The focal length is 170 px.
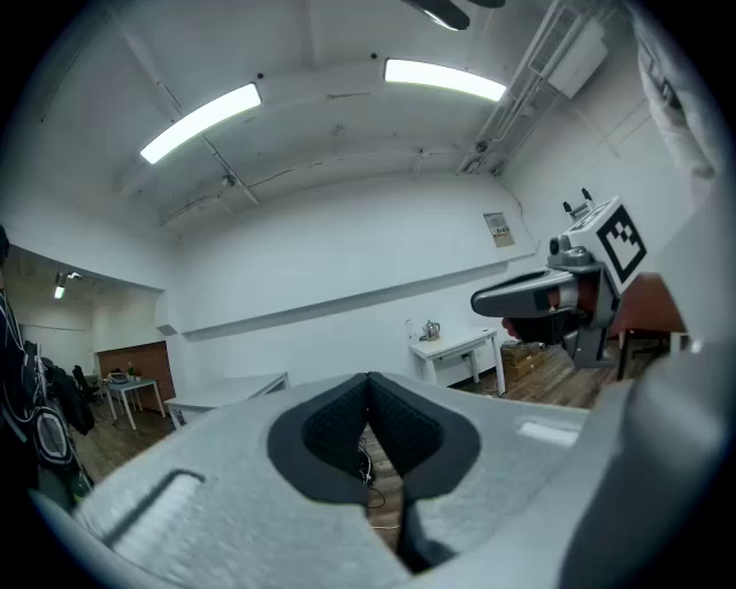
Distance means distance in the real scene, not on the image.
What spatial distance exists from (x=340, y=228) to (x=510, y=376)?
2.890m

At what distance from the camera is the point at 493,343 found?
4.904ft

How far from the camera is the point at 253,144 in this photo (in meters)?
1.383

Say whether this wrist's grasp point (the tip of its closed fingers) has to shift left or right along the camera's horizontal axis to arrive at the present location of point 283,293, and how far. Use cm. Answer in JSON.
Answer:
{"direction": "left", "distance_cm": 99.0}

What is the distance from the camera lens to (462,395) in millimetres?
68

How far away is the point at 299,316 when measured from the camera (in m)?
2.033

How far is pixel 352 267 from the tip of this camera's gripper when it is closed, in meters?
1.918

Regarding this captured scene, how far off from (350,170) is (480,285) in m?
2.351

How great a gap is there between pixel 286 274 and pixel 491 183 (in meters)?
3.512

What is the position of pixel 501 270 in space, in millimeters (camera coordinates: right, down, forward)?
(1988, -303, 2189)

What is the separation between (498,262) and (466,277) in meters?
0.556

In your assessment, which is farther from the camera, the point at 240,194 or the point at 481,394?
the point at 240,194

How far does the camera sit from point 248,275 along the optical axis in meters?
1.940

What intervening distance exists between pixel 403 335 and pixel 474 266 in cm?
129.7

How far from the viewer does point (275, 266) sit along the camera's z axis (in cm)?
196.5

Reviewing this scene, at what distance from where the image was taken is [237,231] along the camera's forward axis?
202.8 centimetres

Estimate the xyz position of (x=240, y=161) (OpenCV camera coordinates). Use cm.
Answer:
(-151.3, -155.6, 151.3)

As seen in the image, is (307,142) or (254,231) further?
(254,231)

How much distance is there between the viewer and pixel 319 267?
1.979 meters

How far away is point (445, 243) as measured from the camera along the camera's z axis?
6.844 ft

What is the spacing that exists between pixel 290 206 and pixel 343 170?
0.851m

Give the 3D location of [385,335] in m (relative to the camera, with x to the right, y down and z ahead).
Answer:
(0.219, 0.525, 2.026)

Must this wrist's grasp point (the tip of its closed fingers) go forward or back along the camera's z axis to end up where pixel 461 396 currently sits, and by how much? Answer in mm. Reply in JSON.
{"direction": "back", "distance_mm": 43}

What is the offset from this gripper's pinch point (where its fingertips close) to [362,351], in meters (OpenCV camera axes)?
(-0.062, 0.658, 1.880)
